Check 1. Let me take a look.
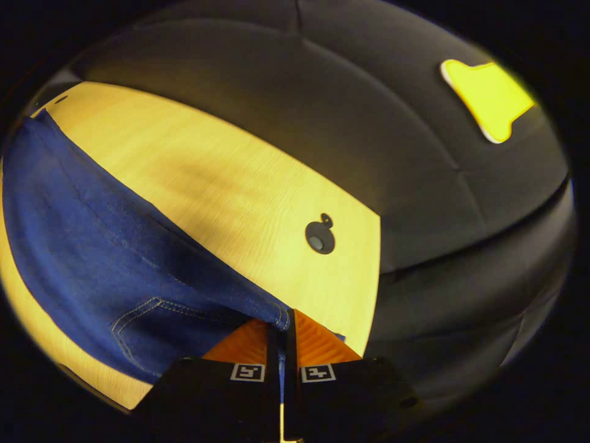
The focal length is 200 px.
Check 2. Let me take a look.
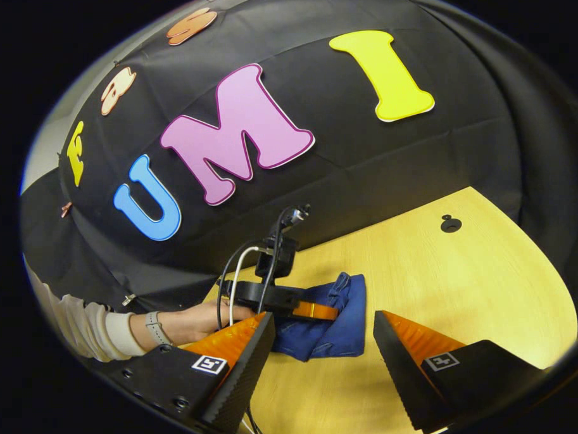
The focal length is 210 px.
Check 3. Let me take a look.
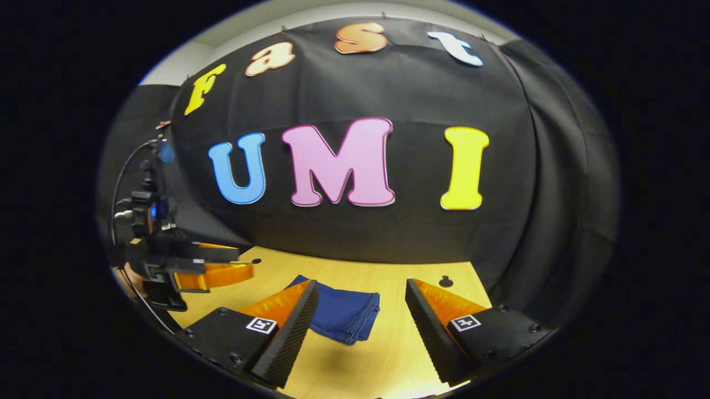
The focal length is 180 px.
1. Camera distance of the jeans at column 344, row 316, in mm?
457 mm
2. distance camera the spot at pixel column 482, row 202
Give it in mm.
544 mm
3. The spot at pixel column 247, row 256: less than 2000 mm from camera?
yes
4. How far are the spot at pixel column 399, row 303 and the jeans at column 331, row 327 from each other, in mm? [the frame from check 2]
151 mm
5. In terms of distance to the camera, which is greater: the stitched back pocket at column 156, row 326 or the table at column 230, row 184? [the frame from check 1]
the table
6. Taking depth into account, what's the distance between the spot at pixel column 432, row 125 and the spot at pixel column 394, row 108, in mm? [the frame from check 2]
116 mm
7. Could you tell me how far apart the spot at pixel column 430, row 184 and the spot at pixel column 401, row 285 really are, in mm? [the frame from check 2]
340 mm
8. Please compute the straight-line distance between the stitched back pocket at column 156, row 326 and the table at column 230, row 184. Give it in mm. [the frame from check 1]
208 mm
